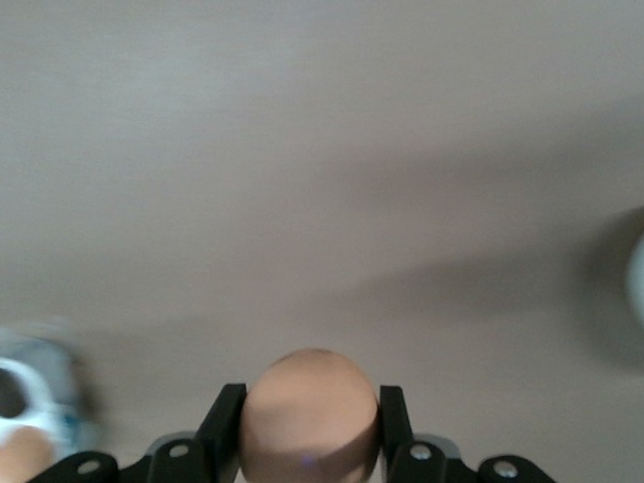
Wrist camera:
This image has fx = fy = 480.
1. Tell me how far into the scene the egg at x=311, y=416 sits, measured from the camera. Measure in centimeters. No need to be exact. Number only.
13
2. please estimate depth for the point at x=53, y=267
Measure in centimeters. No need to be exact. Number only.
33
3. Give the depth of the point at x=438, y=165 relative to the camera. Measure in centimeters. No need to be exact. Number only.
29
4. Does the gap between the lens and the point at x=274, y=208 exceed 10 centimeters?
yes
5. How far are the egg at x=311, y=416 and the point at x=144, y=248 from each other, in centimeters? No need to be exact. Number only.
23
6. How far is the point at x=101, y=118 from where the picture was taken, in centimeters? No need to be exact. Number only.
30
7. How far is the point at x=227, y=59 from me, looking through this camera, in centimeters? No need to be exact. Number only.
28
